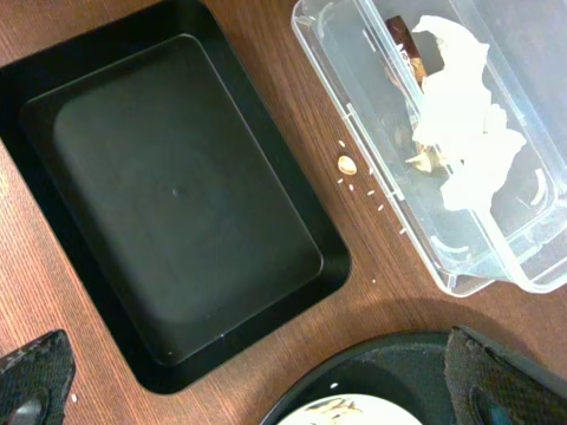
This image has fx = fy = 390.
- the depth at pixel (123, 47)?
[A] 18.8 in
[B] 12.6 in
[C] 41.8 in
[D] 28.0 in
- B
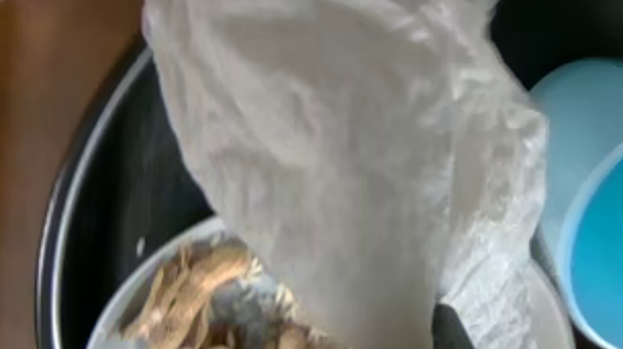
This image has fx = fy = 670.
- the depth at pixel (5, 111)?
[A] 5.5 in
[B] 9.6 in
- B
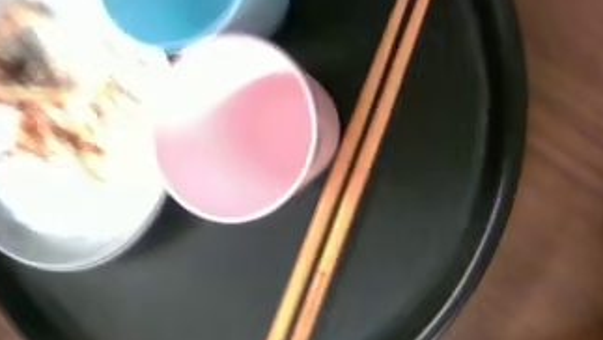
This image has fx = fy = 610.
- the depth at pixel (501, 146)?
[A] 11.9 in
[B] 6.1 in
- A
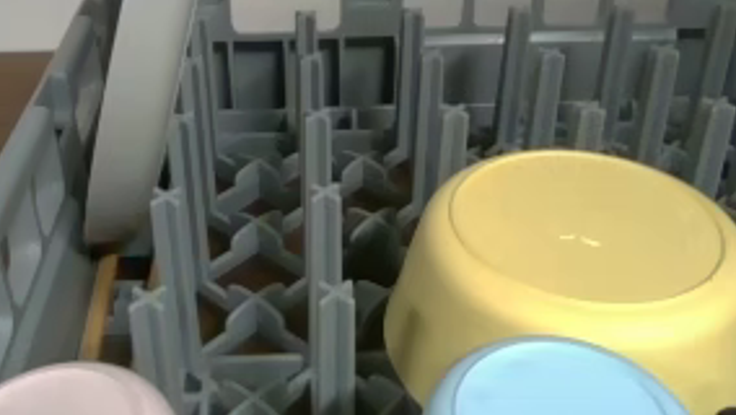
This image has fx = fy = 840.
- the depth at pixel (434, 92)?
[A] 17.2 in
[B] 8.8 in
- A
